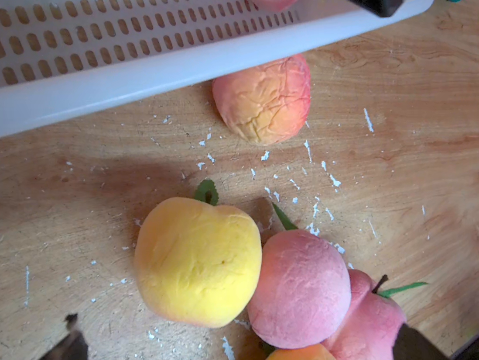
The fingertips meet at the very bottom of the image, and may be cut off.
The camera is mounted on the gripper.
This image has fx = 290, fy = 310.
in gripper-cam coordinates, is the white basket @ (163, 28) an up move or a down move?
up

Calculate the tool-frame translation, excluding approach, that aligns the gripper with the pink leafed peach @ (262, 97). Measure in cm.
2.2 cm to the right / 4.5 cm up

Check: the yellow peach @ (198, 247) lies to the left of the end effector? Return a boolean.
true

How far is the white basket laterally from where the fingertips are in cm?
5.1 cm to the left

